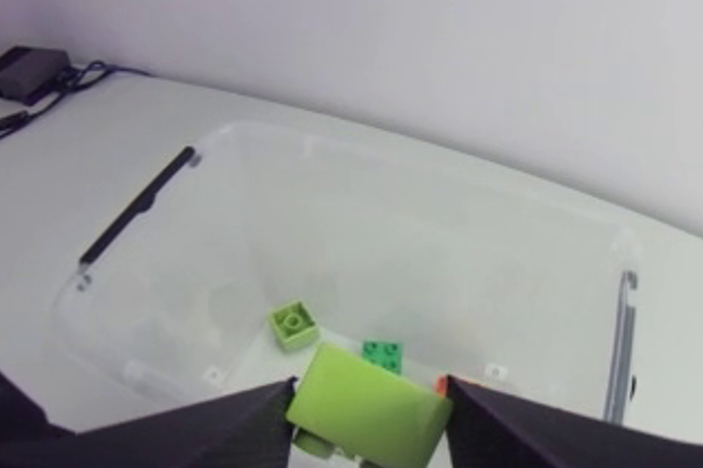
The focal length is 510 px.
Prompt: Whats the length of the lime green brick
(A) 0.030 m
(B) 0.052 m
Response: (A) 0.030 m

Prompt: Before the grasp: does the lime green brick fit within a 0.03 m grip aperture?
(A) No
(B) Yes
Response: (B) Yes

